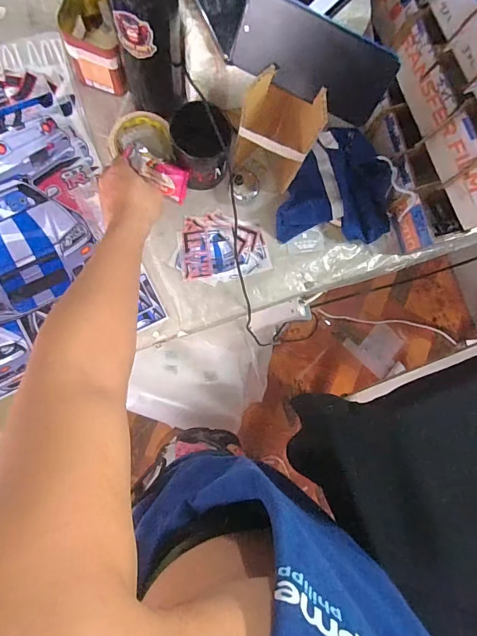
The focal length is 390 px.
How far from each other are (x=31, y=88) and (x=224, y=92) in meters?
0.29

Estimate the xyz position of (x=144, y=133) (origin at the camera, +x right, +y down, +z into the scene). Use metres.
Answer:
(-0.142, -0.278, 0.595)

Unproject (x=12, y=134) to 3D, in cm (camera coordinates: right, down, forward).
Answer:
(-33.3, -27.0, 58.1)

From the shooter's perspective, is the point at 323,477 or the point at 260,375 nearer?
the point at 323,477

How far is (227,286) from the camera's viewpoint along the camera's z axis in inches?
23.38

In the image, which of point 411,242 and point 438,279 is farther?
point 438,279

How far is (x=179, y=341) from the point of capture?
937 millimetres

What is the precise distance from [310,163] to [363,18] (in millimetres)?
183

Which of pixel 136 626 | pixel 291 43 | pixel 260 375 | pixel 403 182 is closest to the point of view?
pixel 136 626

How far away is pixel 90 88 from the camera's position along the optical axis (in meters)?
0.60

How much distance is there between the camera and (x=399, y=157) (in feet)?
1.87

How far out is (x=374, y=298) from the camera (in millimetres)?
1408

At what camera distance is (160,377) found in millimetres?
927

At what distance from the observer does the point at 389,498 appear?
19.75 inches

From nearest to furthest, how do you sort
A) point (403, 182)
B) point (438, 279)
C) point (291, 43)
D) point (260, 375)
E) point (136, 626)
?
point (136, 626)
point (291, 43)
point (403, 182)
point (260, 375)
point (438, 279)

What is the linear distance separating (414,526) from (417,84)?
582mm

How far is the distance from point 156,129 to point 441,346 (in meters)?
1.25

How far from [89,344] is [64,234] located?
1.020ft

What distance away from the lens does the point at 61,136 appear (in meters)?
0.59

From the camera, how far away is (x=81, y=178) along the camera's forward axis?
58.8cm

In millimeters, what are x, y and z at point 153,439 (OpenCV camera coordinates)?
(-278, 397, 1294)

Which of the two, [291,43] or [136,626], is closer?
[136,626]

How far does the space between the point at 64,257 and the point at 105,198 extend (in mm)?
139
